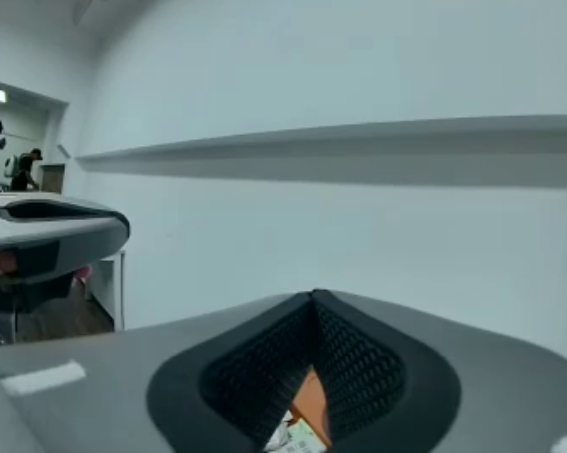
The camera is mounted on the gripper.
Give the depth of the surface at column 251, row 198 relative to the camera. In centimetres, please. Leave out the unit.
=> 105.8
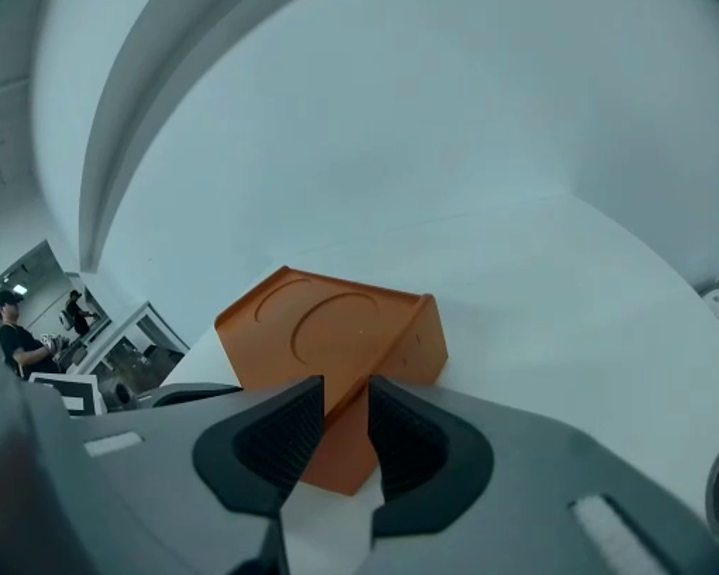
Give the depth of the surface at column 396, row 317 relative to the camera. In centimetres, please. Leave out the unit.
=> 14.4
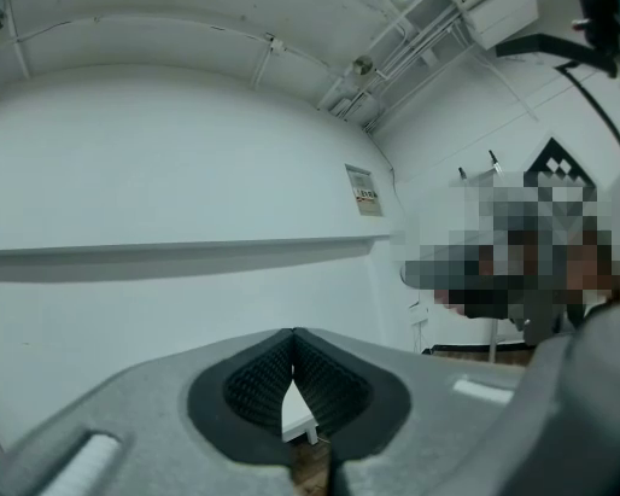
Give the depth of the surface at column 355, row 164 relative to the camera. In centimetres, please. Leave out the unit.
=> 177.8
